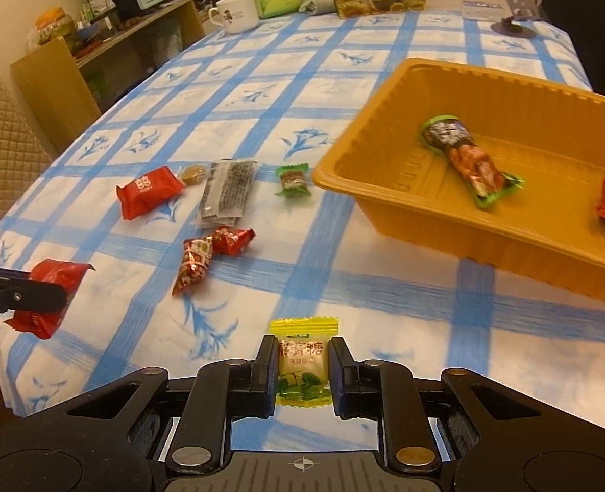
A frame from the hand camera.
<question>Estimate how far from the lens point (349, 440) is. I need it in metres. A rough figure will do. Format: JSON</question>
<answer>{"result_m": 0.19}</answer>
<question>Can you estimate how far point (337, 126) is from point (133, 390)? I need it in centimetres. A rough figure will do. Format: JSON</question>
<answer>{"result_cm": 37}</answer>
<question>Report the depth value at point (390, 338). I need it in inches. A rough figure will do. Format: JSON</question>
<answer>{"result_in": 9}</answer>
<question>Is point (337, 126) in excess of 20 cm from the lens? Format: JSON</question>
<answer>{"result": true}</answer>
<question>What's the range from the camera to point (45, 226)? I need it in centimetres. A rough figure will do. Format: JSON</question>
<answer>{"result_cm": 41}</answer>
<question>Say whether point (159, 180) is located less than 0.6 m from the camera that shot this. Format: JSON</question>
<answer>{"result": true}</answer>
